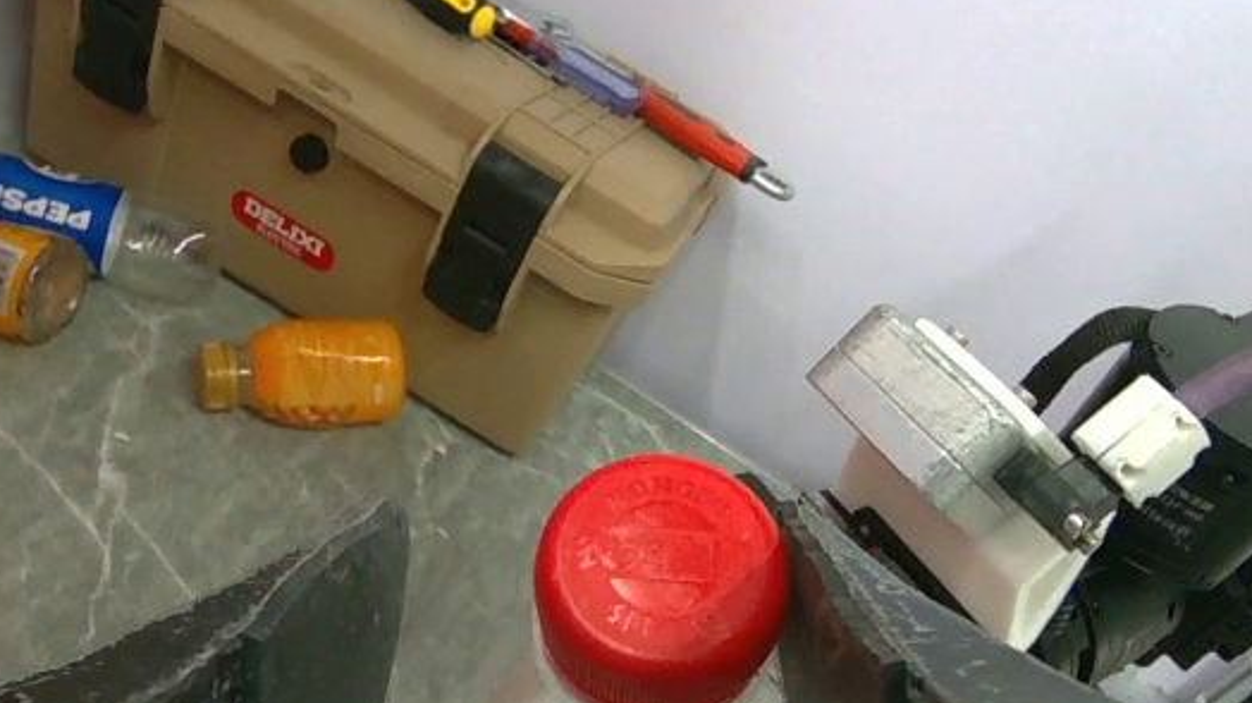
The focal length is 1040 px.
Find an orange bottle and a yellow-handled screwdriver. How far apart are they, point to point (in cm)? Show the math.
Orange bottle: pixel (316, 369), depth ≈ 61.2 cm
Yellow-handled screwdriver: pixel (450, 3), depth ≈ 62.6 cm
Gap in the image plane ≈ 23.6 cm
Depth gap = 62.6 - 61.2 = 1.4 cm
Distance = sqrt(gap in the image plane^2 + depth gap^2) = sqrt(23.6^2 + 1.4^2) = 23.6 cm
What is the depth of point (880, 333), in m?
0.212
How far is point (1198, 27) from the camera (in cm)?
66.6
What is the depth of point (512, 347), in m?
0.646
